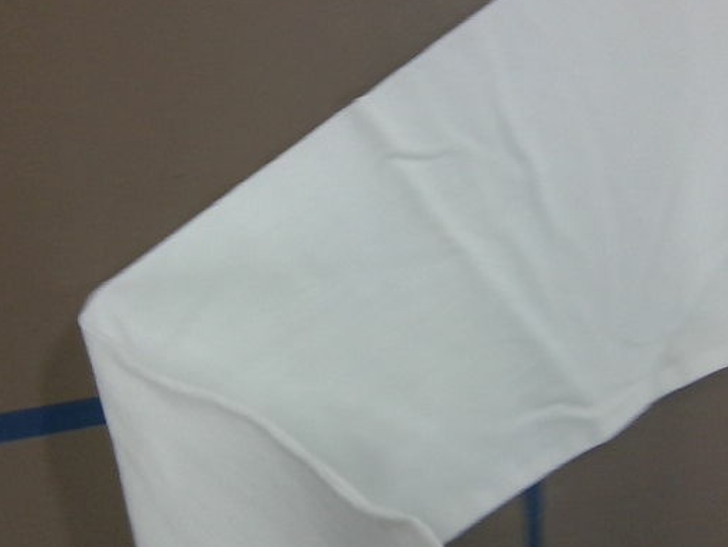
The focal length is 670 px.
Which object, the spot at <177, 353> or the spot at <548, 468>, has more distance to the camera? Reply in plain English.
The spot at <548, 468> is the farther one.

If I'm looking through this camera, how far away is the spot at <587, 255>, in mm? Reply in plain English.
It's roughly 346mm from the lens.

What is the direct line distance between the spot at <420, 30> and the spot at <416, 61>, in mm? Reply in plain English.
About 15mm apart.

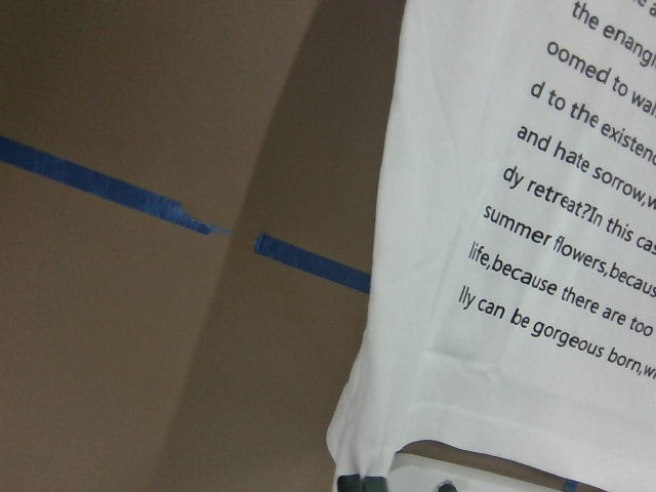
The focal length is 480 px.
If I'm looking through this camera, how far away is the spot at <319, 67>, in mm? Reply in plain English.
It's roughly 223mm from the lens.

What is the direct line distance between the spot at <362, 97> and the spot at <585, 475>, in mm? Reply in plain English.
About 256mm apart.

